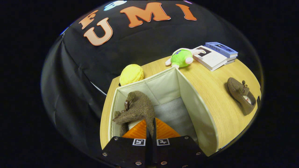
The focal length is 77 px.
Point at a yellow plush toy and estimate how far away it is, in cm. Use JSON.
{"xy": [131, 74], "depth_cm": 40.1}
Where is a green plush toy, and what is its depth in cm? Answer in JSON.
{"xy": [183, 58], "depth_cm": 33.9}
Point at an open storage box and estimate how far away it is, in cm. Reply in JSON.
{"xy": [198, 109], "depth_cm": 13.1}
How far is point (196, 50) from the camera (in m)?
0.334
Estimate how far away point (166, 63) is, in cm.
47.2
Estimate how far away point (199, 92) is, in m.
0.285
